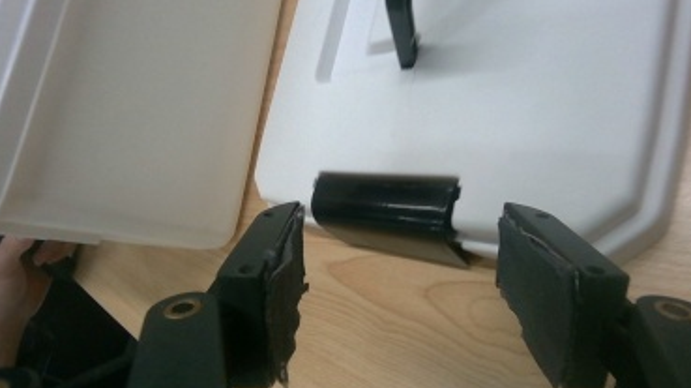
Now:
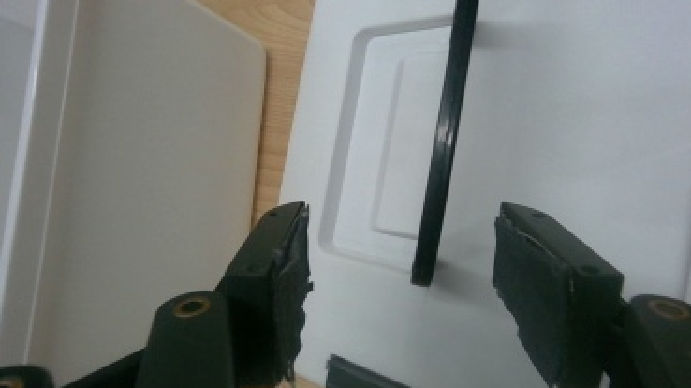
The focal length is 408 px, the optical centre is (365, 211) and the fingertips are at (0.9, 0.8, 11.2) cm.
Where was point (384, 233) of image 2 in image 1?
[377, 52]
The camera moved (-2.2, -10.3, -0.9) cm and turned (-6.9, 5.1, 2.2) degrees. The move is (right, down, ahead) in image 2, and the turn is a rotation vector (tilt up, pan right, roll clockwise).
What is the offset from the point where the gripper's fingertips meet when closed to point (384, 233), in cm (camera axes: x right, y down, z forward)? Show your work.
Match in image 1: (377, 52)
Lens distortion: small
With the camera's turn undone = (377, 52) rotated by (6.9, -5.1, -2.2) degrees = (333, -8)
Disparity in y = -8 - 233 = -241 px
Pixels from centre = -8 - 211 = -219 px
Depth = (focal length * move down - pixels from centre * move ahead) / disparity = (408 * (-10.3) - (-219) * (-0.9)) / (-241) = (-4202.4 - 197.1) / (-241) = -4399.5 / (-241) = 18.3 cm
Right of the camera = (x - centre x) * depth / focal length = (384 - 365) * 18.3 / 408 = 0.9 cm
Down from the camera = (y - centre y) * depth / focal length = (233 - 211) * 18.3 / 408 = 1.0 cm
From the fingertips = (right, down, depth) - fingertips = (0.9, 1.0, 18.3) - (0.9, 0.8, 11.2) = (0.0, 0.2, 7.1) cm
Would the fingertips close on that exact spot? no
